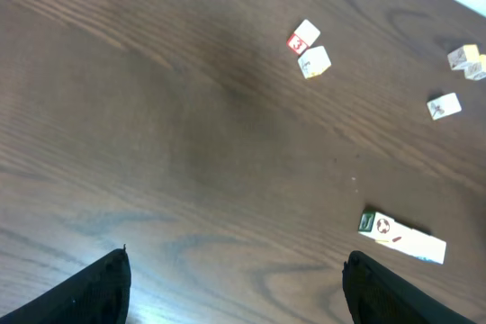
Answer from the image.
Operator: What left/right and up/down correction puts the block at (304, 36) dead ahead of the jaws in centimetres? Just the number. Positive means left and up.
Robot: -9.3, 5.2
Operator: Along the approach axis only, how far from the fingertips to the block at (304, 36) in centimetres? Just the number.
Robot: 37.0
